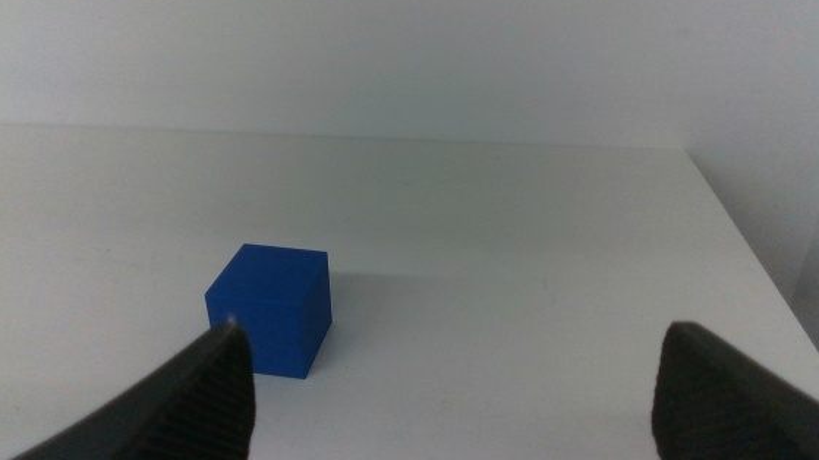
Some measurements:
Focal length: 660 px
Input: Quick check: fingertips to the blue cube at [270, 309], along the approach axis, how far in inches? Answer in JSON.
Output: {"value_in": 7.7}
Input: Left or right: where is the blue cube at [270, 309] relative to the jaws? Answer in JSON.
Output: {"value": "left"}
